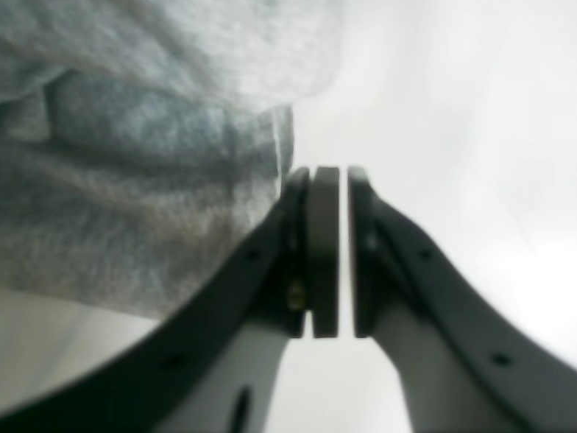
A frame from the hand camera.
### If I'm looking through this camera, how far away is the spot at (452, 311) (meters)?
0.066

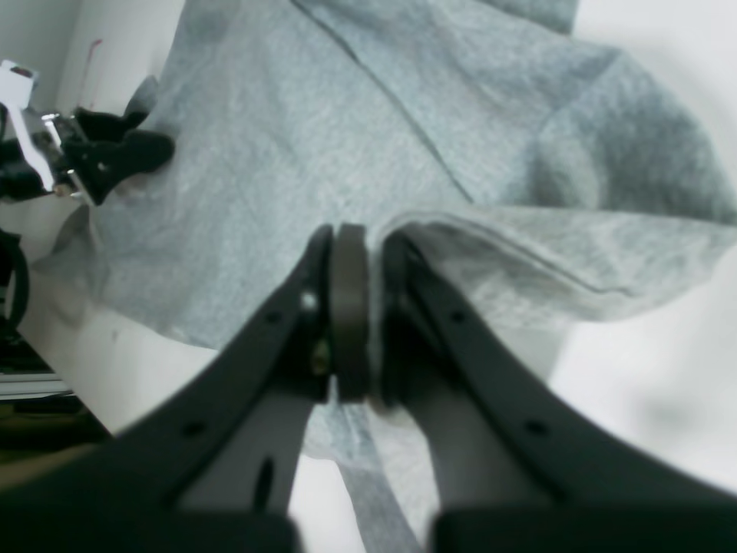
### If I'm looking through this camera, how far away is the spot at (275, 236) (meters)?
0.304

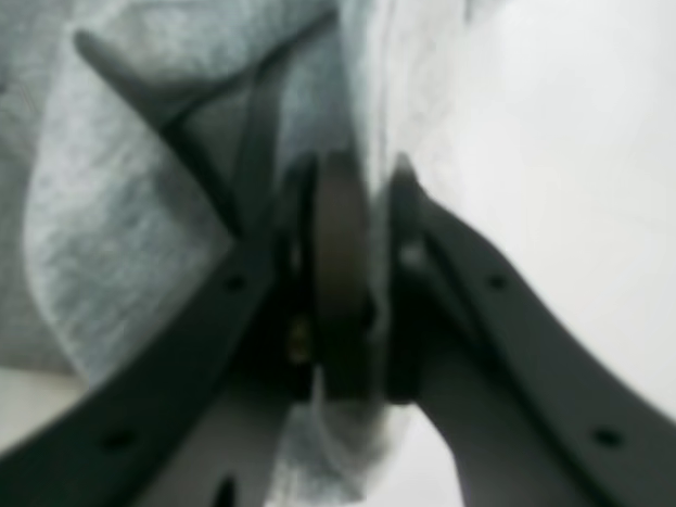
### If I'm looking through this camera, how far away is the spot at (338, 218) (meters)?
0.095

